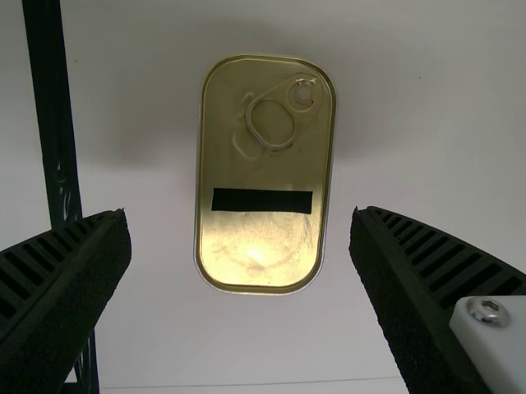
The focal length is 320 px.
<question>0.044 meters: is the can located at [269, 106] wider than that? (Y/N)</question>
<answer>Y</answer>
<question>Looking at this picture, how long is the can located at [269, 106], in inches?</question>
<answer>4.0 inches</answer>
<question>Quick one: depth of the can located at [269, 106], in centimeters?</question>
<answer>13.3 centimeters</answer>
